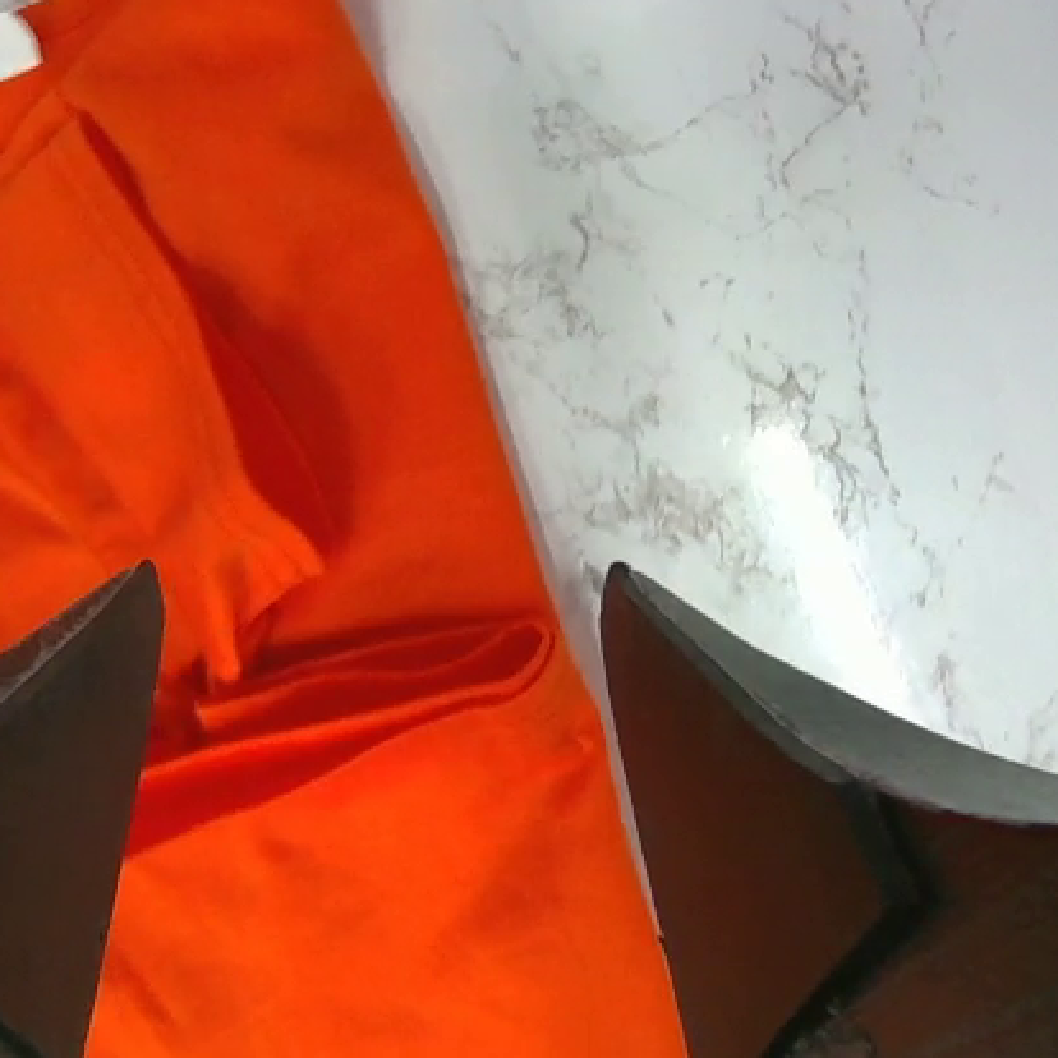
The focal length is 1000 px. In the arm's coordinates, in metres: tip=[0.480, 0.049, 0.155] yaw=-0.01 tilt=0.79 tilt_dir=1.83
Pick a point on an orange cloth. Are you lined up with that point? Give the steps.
Orange cloth: at (108, 307)
Spot straight below the gripper: (504, 481)
Error right in the picture ~ -0.110 m
Error up in the picture ~ 0.048 m
Picture right, in the arm's axes = (cos(yaw), sin(yaw)) = (cos(-0.01), sin(-0.01)) = (1.000, -0.010)
Picture up, in the arm's axes = (-sin(yaw), cos(yaw)) = (0.010, 1.000)
Move = error right * picture right + error up * picture up = -0.110 * (1.000, -0.010) + 0.048 * (0.010, 1.000) = (-0.110, 0.049) m
Goal = tip + move = (0.480, 0.049) + (-0.110, 0.049) = (0.370, 0.098) m
Length of the move = sqrt((-0.110)**2 + 0.049**2) = 0.120 m
Lined up (within 0.02 m)? 0.120 >= 0.02, so no
